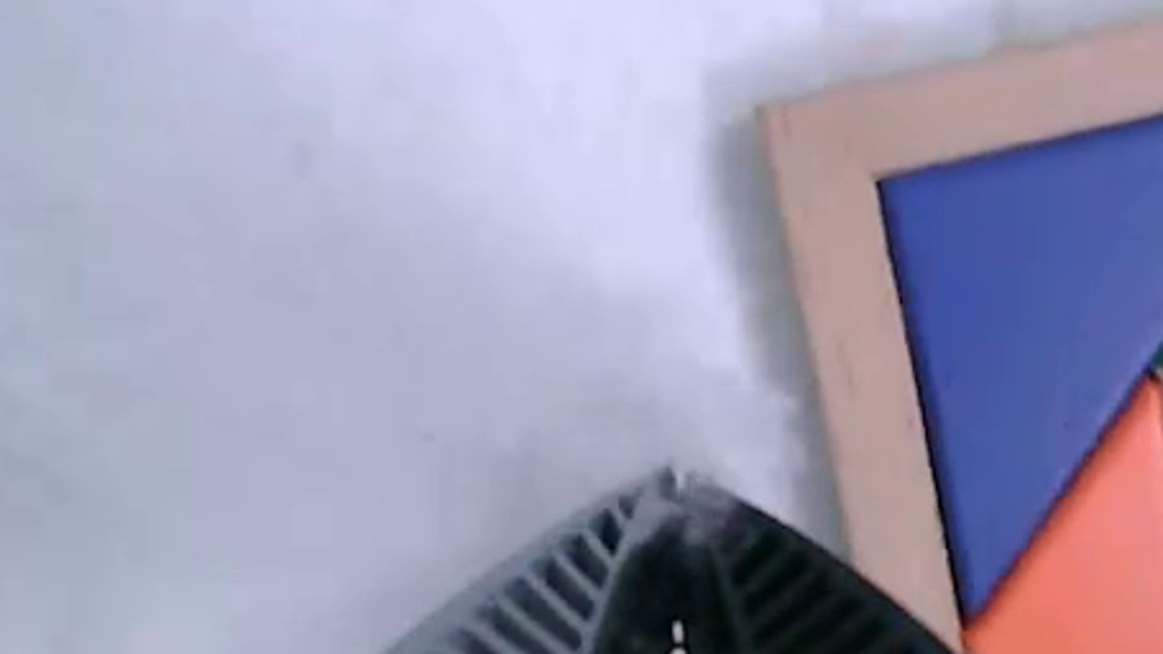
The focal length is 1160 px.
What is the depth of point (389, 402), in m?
0.124
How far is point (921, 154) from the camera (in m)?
0.113
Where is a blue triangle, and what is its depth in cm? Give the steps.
Pixel: (1056, 259)
Edge pixels: (898, 177), (1157, 354)
Apparent span = √((1157 − 898)² + (354 − 177)²) = 314 px
Actual span ≈ 3.2 cm
Distance = focal length × actual span / apparent span = 1160 × 3.2 / 314 = 11.8 cm
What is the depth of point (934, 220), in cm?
11.5
